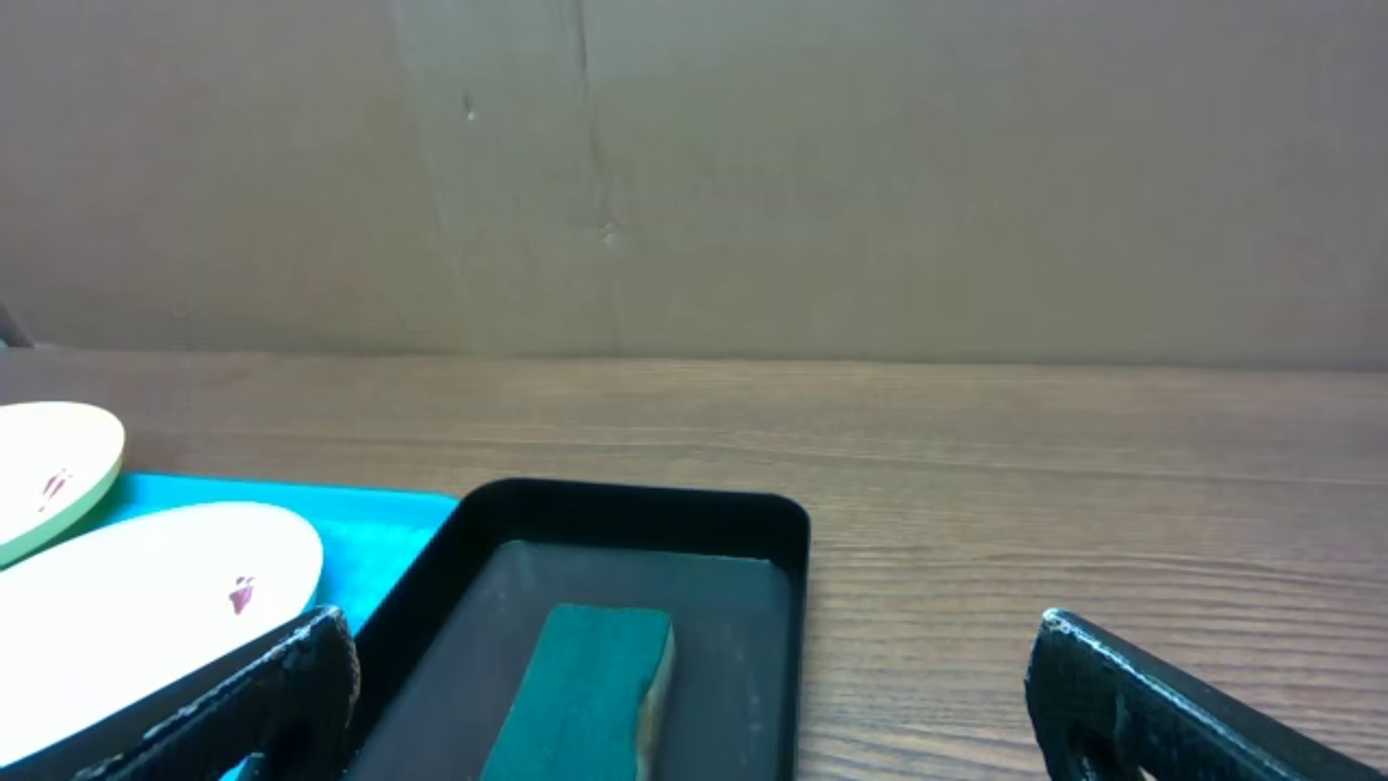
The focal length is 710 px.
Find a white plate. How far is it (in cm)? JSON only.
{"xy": [133, 604], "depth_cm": 37.3}
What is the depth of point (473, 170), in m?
0.60
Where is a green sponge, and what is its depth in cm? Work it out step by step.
Position in the image: (580, 730)
Edges: (521, 685), (659, 714)
Span in pixels = sqrt((659 - 521)^2 + (714 - 685)^2) = 141 px
Real span ≈ 5.6 cm
Distance = focal length * real span / span in pixels = 710 * 5.6 / 141 = 28.2 cm
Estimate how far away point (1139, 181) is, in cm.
51.0
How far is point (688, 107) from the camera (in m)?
0.54
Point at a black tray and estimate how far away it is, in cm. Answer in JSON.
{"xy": [697, 554], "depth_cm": 38.8}
